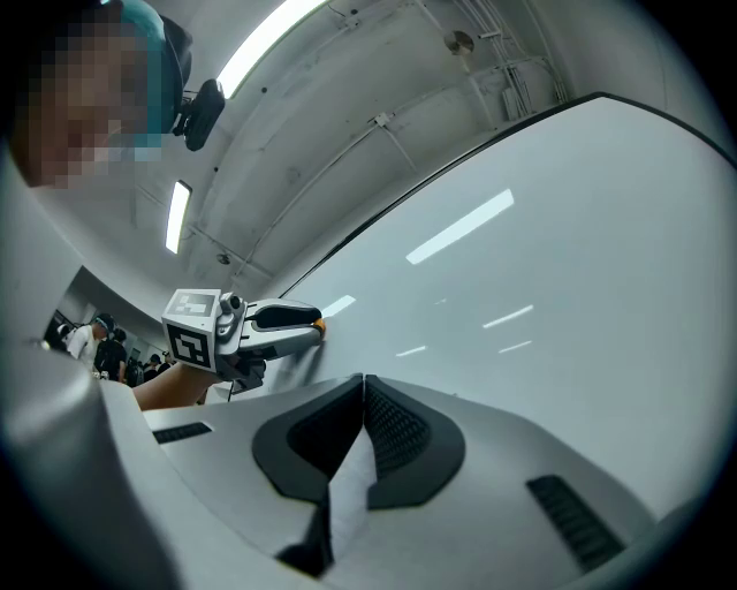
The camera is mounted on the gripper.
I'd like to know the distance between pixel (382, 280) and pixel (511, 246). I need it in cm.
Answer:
That's roughly 13.2 centimetres.
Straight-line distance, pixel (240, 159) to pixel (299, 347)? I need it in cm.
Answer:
They're about 215.5 centimetres apart.
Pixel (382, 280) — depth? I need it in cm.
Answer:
About 19.9 centimetres.
